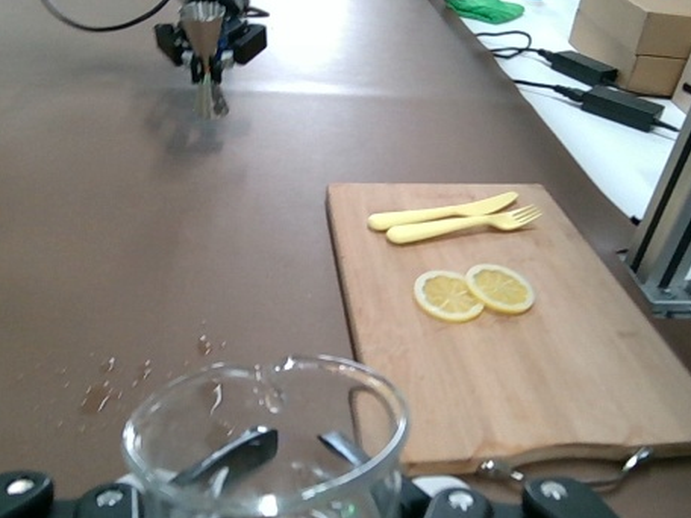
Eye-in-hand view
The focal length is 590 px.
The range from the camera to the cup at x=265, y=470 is 14.9 cm.
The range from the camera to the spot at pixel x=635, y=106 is 84.5 cm.
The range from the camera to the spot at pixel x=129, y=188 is 60.9 cm.
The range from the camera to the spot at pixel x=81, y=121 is 72.3 cm.
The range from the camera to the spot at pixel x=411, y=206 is 58.3 cm.
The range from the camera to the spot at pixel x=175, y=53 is 72.9 cm.
